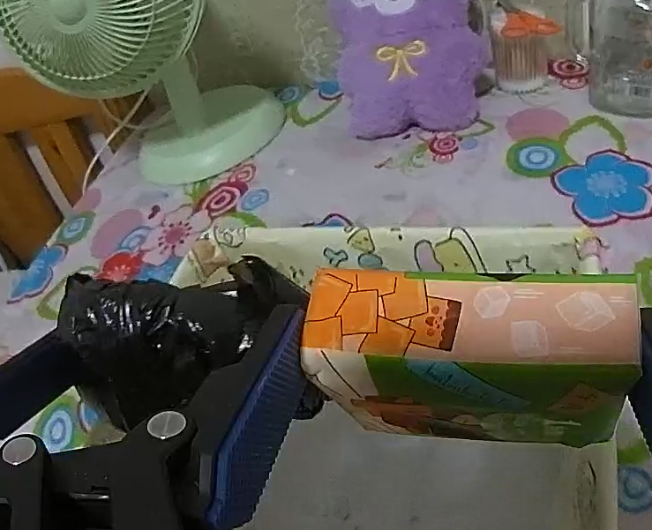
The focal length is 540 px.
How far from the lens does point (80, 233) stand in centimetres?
51.3

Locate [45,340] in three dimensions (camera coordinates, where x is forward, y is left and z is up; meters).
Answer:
(0.157, 0.091, -0.027)

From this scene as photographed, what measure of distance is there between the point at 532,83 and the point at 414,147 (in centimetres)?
14.2

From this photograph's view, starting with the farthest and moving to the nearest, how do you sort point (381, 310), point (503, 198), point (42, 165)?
point (42, 165) > point (503, 198) > point (381, 310)

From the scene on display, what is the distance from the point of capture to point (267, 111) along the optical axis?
0.56 m

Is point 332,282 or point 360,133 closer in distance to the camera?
point 332,282

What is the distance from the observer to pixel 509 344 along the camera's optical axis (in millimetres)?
100

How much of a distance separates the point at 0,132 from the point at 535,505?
35.10 inches

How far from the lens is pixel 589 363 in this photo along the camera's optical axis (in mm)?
92

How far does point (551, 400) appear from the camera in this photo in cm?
10.3

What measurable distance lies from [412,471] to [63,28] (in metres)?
0.40

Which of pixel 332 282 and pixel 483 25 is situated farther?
pixel 483 25

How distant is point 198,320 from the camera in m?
0.13

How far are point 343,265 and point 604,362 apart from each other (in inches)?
6.84

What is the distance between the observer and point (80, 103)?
681 millimetres

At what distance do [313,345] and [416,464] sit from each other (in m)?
0.17

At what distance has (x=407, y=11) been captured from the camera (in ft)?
1.41

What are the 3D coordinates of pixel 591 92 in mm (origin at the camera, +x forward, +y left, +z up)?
(426, -235, 153)

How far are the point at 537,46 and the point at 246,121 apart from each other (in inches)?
11.77

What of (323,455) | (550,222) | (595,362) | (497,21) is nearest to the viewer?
(595,362)

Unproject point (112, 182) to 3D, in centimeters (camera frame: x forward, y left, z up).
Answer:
(57.0, 24.2, 8.0)

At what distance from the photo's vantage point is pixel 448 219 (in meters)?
0.39
